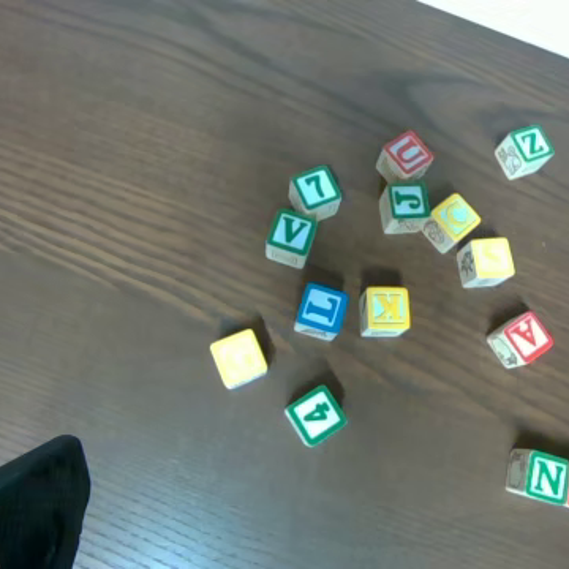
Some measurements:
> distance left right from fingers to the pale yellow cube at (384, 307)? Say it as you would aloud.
Four centimetres to the right
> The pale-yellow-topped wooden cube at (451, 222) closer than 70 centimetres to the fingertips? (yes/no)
Yes
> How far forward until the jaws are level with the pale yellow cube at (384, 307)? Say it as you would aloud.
Twenty-five centimetres
